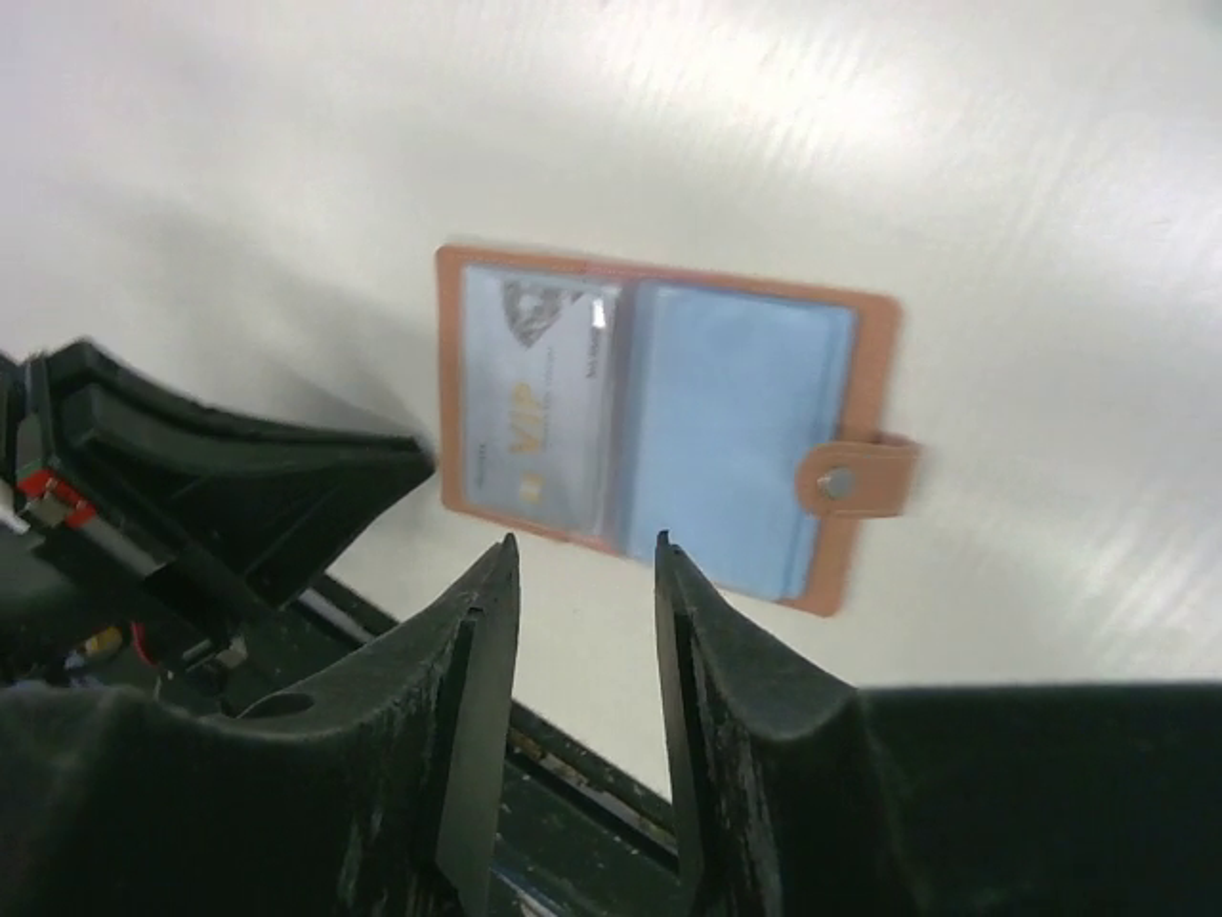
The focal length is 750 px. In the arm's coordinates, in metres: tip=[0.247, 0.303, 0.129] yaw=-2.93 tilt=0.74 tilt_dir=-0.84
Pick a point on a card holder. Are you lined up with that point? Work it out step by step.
Card holder: at (625, 402)
Where the gripper would land if lowered straight down: (729, 451)
Offset right in the image: about -0.036 m
Offset up in the image: about 0.014 m
Image right, in the arm's axes = (cos(yaw), sin(yaw)) = (cos(-2.93), sin(-2.93)) = (-0.978, -0.210)
Image up, in the arm's axes = (-sin(yaw), cos(yaw)) = (0.210, -0.978)
Move = offset right * image right + offset up * image up = -0.036 * (-0.978, -0.210) + 0.014 * (0.210, -0.978) = (0.038, -0.006) m
New position = tip + move = (0.247, 0.303) + (0.038, -0.006) = (0.285, 0.297) m
Length of the move = sqrt(0.038^2 + (-0.006)^2) = 0.038 m
Lined up (within 0.02 m)? 0.038 >= 0.02, so no
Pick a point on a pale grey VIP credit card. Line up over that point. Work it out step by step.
Pale grey VIP credit card: at (537, 329)
Where the gripper would land if lowered straight down: (729, 451)
Offset right in the image: about -0.068 m
Offset up in the image: about 0.037 m
Image right, in the arm's axes = (cos(yaw), sin(yaw)) = (cos(-2.93), sin(-2.93)) = (-0.978, -0.210)
Image up, in the arm's axes = (-sin(yaw), cos(yaw)) = (0.210, -0.978)
Move = offset right * image right + offset up * image up = -0.068 * (-0.978, -0.210) + 0.037 * (0.210, -0.978) = (0.074, -0.022) m
New position = tip + move = (0.247, 0.303) + (0.074, -0.022) = (0.321, 0.281) m
Length of the move = sqrt(0.074^2 + (-0.022)^2) = 0.077 m
Lined up before moving (within 0.02 m)? 0.077 >= 0.02, so no
